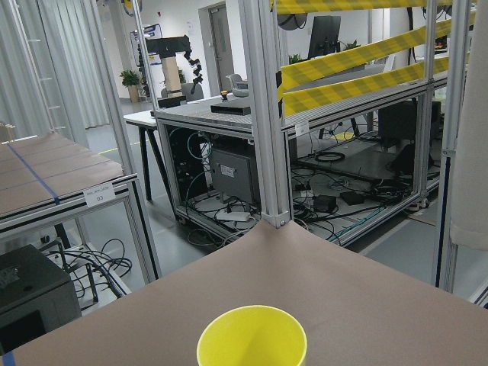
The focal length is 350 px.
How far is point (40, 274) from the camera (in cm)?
147.0
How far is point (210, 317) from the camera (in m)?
0.408
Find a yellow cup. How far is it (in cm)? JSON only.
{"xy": [255, 335], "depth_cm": 29.3}
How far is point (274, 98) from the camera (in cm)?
50.0
